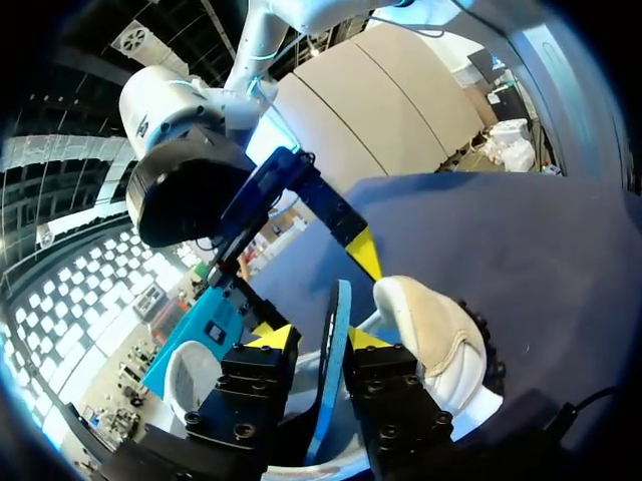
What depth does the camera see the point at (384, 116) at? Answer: about 1.844 m
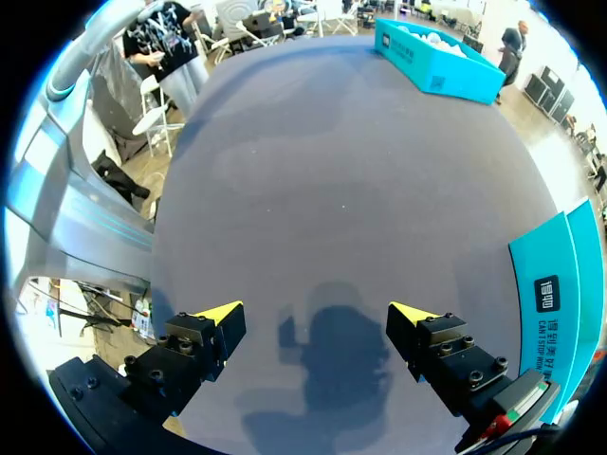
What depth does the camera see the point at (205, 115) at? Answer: about 0.407 m
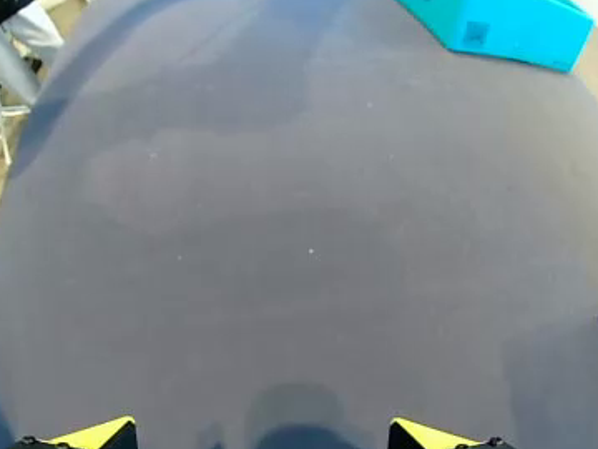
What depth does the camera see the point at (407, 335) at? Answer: about 0.246 m
